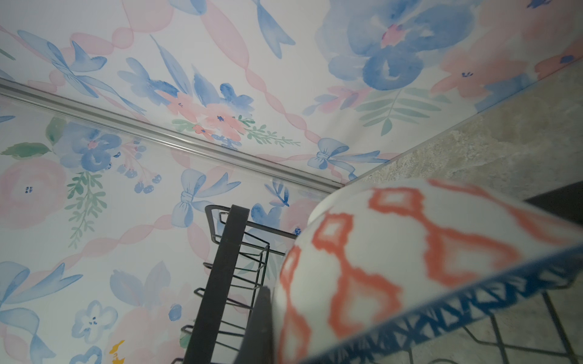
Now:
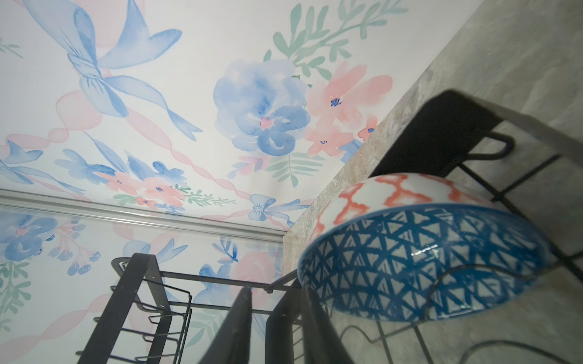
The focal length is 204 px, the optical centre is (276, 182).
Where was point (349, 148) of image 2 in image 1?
[502, 89]
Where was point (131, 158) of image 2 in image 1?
[198, 77]
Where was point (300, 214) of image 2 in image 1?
[370, 168]
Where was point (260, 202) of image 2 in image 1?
[329, 149]
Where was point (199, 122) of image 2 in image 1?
[295, 29]
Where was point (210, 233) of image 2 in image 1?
[263, 173]
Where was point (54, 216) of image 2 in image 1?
[118, 134]
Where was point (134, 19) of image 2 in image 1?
out of view
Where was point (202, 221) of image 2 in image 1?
[258, 160]
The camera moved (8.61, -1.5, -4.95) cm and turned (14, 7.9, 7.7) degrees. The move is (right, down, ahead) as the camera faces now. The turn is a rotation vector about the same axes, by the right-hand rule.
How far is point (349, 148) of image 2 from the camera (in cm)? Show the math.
Match in image 1: (502, 89)
Lens distortion: small, but non-square pixels can throw off triangulation
Depth by eye ≈ 32.6 cm
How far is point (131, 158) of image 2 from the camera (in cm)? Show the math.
Match in image 1: (198, 77)
Lens distortion: small, but non-square pixels can throw off triangulation
Depth by eye ≈ 39.1 cm
